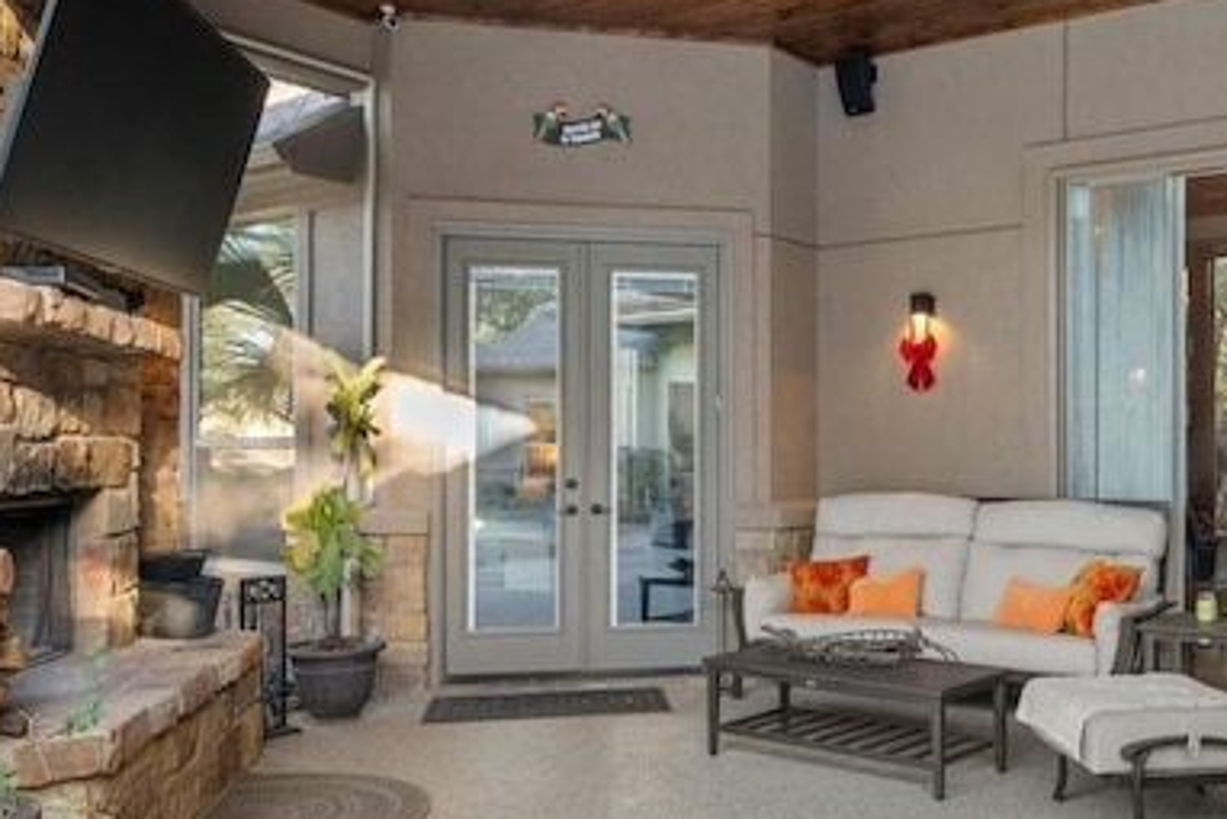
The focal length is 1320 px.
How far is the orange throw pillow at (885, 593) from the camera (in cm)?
621.9
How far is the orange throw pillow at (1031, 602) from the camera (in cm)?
583.2
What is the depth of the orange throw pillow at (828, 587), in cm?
627.3
